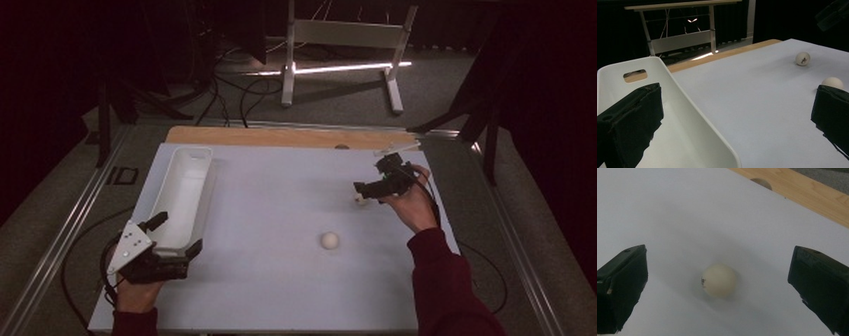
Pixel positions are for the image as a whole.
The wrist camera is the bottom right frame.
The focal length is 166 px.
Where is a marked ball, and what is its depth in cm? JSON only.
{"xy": [719, 281], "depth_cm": 17.9}
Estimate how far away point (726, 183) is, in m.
0.286
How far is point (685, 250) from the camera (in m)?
0.232
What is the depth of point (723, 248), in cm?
23.5
